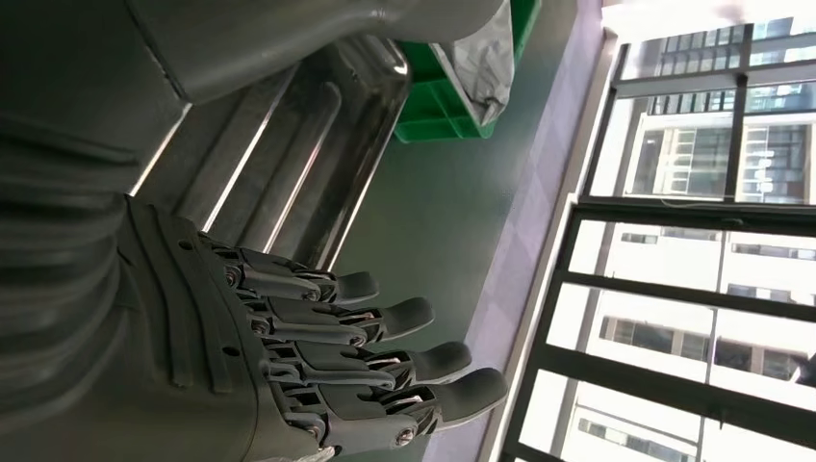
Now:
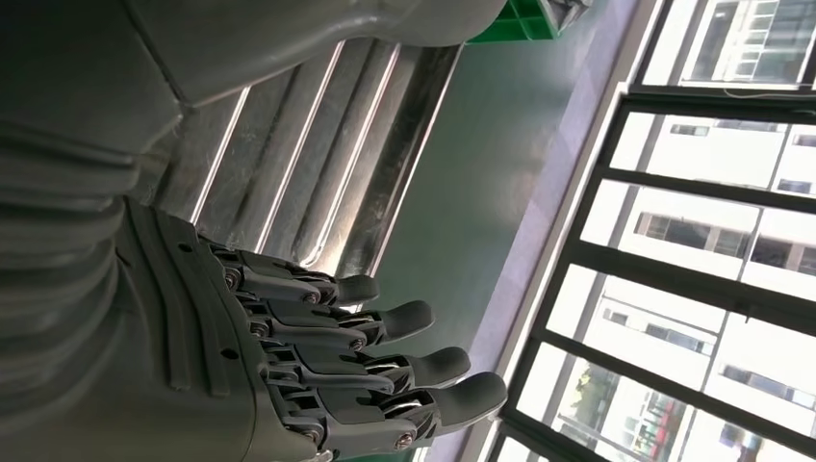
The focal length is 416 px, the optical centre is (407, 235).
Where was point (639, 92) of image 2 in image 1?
[588, 202]
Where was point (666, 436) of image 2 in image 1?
out of view
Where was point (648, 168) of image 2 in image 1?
[605, 272]
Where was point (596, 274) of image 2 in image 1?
[566, 381]
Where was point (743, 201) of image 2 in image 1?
[697, 302]
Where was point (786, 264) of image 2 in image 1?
[750, 367]
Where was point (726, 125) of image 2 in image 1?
[671, 234]
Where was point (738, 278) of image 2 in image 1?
[706, 381]
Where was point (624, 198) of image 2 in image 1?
[587, 302]
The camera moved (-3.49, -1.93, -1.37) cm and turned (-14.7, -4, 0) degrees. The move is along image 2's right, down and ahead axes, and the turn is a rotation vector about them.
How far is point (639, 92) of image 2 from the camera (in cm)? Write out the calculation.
In image 1: (588, 202)
Lens distortion: small
Corrected for the turn = (588, 202) rotated by (14.7, 4, 0) degrees = (635, 87)
Shift in y = 87 - 92 = -5 px, too small to triangulate
Estimated depth ≈ 277.3 cm
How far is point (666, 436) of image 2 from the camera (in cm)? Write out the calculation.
In image 1: out of view, so can't triangulate
Estimated depth ≈ 230.3 cm
